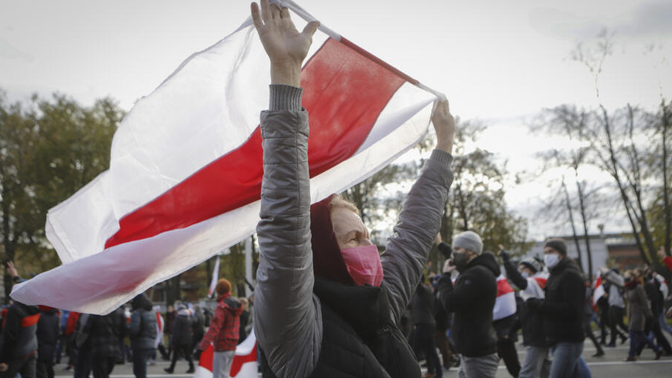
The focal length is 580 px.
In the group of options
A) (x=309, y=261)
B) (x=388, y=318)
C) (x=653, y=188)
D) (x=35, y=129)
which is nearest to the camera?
(x=309, y=261)

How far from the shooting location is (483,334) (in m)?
5.87

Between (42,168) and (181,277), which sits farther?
(181,277)

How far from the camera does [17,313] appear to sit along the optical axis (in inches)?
321

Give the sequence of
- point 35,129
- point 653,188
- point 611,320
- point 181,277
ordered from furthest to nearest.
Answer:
point 181,277 → point 35,129 → point 653,188 → point 611,320

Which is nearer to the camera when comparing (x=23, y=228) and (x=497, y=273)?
(x=497, y=273)

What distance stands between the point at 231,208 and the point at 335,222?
734 mm

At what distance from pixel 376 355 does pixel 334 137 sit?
1.35 m

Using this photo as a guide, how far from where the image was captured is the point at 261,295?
1.75 m

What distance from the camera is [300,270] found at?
5.60 feet

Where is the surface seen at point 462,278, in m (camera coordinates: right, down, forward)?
(1.34, 0.95, 6.18)

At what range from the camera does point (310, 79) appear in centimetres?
314

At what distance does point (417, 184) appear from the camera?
113 inches

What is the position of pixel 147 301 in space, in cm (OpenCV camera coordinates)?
(-338, 202, 1048)

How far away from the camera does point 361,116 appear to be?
3.19 m

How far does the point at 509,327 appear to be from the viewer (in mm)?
8329

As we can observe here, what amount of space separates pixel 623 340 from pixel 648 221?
15499mm

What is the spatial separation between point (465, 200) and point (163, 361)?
20.9m

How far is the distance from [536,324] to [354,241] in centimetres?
551

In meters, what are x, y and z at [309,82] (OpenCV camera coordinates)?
(-0.14, -0.57, 3.13)

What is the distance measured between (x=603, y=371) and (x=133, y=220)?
35.7ft

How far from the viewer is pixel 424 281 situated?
12690mm
